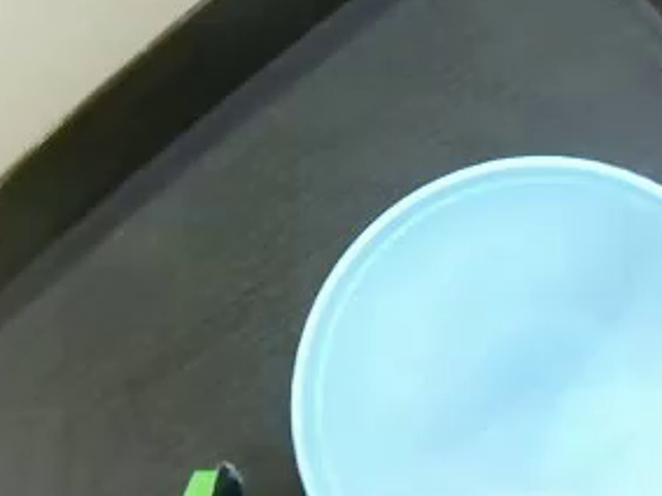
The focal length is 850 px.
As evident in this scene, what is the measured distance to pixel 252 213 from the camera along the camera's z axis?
0.264 meters

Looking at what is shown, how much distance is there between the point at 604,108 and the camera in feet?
0.773

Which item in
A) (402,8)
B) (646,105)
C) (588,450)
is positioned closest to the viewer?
(588,450)

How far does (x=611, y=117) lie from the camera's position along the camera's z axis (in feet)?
0.770

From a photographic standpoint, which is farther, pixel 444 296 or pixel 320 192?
pixel 320 192

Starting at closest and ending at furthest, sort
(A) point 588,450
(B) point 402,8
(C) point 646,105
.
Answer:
(A) point 588,450, (C) point 646,105, (B) point 402,8

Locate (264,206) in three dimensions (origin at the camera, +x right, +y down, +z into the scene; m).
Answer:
(-0.021, -0.013, 0.263)

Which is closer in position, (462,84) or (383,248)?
(383,248)

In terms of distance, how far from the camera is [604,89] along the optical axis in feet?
0.775

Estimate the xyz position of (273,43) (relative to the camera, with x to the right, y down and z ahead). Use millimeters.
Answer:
(-19, -65, 264)

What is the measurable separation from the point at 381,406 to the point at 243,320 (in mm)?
80

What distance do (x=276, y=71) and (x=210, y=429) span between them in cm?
11.5

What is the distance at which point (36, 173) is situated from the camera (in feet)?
0.870

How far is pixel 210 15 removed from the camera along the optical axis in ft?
0.827

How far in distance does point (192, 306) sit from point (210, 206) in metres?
0.032

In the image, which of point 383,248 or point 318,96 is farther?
point 318,96

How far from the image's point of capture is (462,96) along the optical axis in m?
0.248

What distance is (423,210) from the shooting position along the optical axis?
0.192m

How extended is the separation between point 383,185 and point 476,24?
0.057 metres

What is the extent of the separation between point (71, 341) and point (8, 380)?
0.031m

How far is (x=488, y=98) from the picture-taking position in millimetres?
246

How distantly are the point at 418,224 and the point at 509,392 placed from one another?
0.142 feet

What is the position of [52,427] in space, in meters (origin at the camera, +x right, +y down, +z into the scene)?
(-0.096, 0.062, 0.277)
